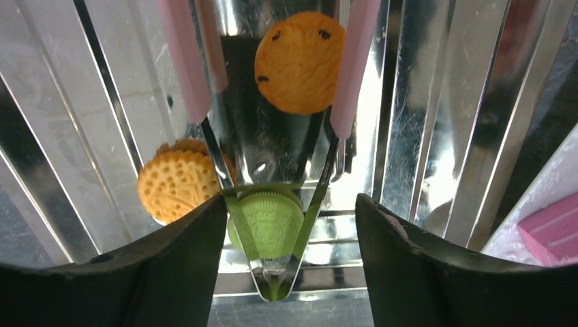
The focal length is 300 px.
**Question:** Which side of the round orange biscuit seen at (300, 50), left or right in the camera view, faces away from the pink cake?
**Answer:** left

**Question:** Cropping slivers off the image's lower edge, which object is lost sooner, the pink cake or the round orange biscuit?
**Answer:** the pink cake

**Question:** Using only one horizontal arrow key, which one, left or right, walks a crosshair from the pink cake onto the round orange biscuit?
**Answer:** left

